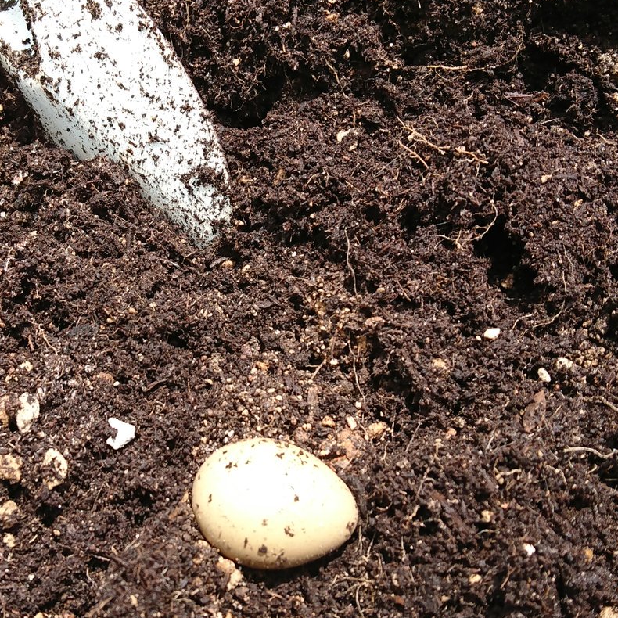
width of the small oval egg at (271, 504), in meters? 0.032 m.
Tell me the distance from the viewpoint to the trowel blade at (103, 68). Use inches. 10.8 in.
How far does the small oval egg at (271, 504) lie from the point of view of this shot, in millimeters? 230 mm.
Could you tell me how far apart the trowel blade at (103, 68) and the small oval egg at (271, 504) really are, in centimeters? 13.6 cm.
